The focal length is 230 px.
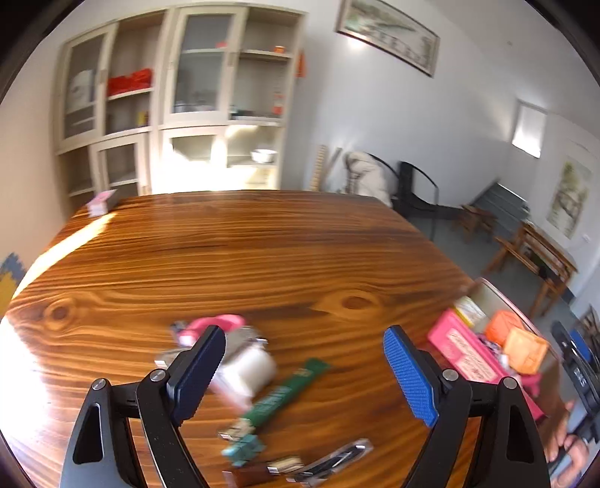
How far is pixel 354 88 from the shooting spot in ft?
5.139

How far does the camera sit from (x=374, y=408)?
7.80 inches

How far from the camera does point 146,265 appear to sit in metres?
0.311

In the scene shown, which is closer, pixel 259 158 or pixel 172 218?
pixel 172 218

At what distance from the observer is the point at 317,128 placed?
173.1 cm

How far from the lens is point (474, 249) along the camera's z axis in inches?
96.77

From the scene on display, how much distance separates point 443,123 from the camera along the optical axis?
2018mm

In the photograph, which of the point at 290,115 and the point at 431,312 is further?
the point at 290,115

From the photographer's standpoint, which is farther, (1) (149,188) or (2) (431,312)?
(1) (149,188)

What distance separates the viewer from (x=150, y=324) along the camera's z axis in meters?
0.232

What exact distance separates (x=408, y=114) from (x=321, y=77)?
3.412 feet

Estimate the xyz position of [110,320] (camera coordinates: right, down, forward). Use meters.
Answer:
(-0.250, 0.073, 0.216)

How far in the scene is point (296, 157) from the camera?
1.838 meters

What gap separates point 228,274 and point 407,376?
296 mm

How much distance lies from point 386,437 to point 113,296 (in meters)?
0.383

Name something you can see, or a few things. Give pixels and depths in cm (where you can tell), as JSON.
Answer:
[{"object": "green packet", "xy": [286, 392], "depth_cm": 19.1}, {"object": "white tape roll", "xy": [249, 369], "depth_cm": 18.3}, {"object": "wooden table", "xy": [224, 255], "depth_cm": 36.4}, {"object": "small pink box", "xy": [101, 200]}]

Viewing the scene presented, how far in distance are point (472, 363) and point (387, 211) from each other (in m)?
0.543

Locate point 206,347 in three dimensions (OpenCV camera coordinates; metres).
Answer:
(-0.041, 0.036, 0.088)
